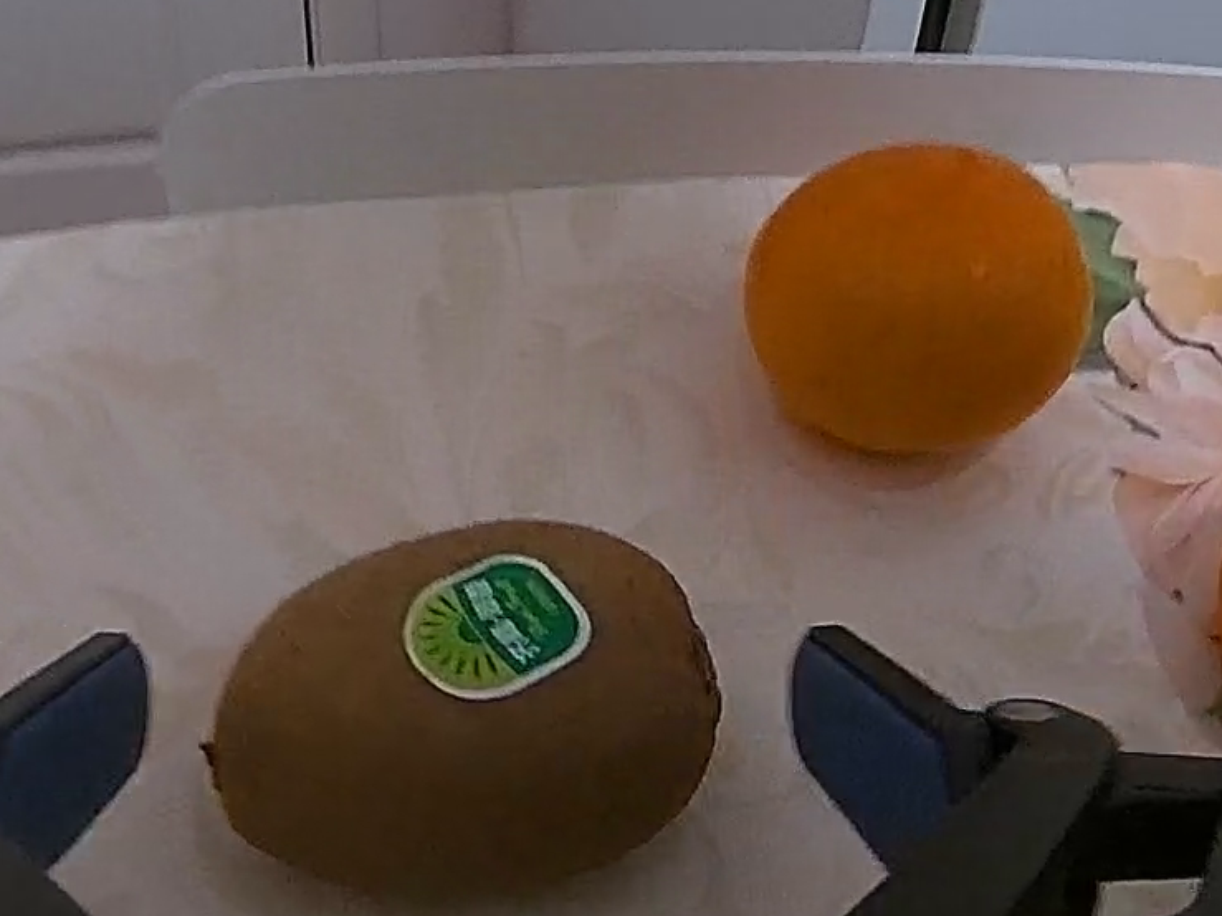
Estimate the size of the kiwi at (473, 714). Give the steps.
Real span ≈ 6.5 cm
Edges: (213, 780), (707, 656)
Span in pixels = √((707 - 213)² + (780 - 656)²) = 509 px
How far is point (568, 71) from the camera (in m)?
0.239
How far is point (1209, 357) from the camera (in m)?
0.235
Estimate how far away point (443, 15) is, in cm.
119.0
